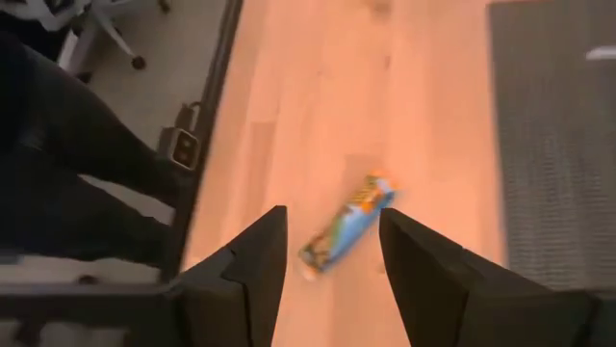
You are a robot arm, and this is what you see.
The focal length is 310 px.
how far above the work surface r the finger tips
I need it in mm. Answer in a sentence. The fingertips are 236 millimetres off the work surface.
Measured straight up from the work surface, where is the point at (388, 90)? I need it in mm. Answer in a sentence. Measured up from the work surface, the point at (388, 90) is at 0 millimetres.
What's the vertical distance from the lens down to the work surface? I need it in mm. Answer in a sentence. The camera is 344 millimetres above the work surface.
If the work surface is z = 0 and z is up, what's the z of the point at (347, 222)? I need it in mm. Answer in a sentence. Relative to the work surface, the height of the point at (347, 222) is 28 millimetres.
